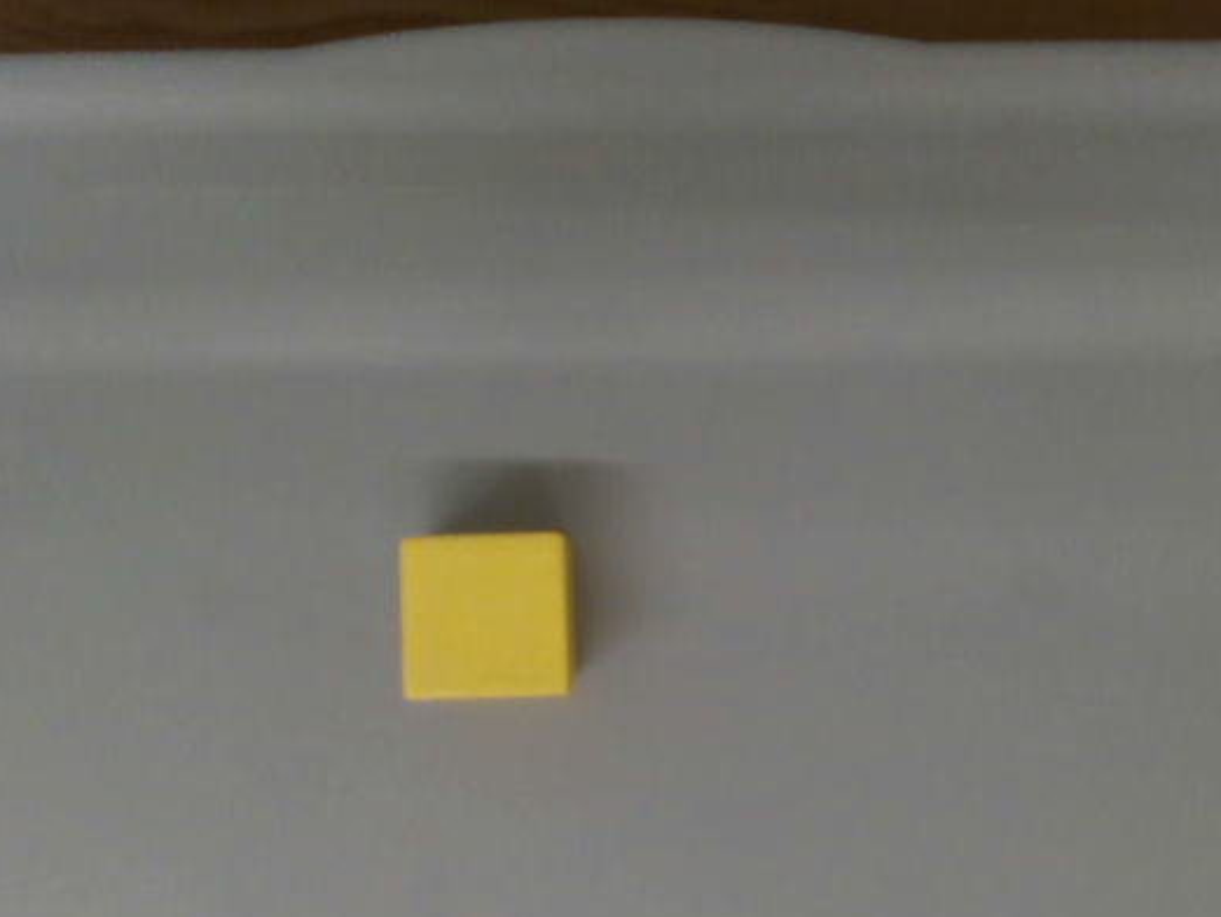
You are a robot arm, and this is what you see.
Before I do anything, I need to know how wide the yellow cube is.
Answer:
0.044 m
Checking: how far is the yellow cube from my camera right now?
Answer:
0.380 m
